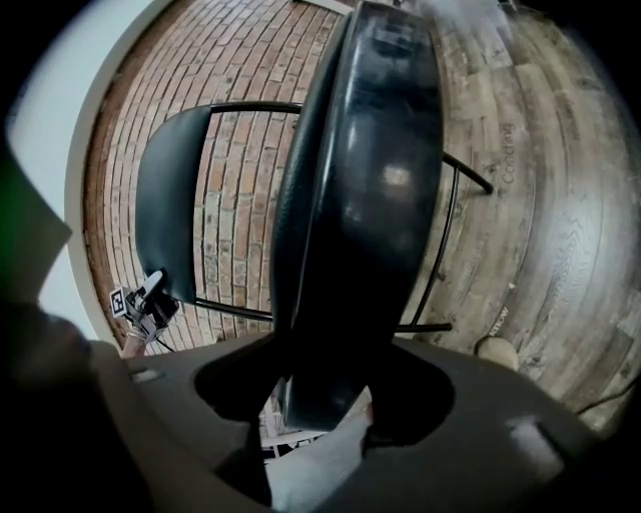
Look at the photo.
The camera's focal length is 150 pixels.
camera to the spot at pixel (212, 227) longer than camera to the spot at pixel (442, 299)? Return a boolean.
True
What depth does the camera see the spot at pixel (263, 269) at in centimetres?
61.2 cm.
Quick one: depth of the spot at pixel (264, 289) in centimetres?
64.0 cm.
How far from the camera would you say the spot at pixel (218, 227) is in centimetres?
49.8 cm.
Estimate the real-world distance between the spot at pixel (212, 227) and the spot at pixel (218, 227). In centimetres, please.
2.3 cm.
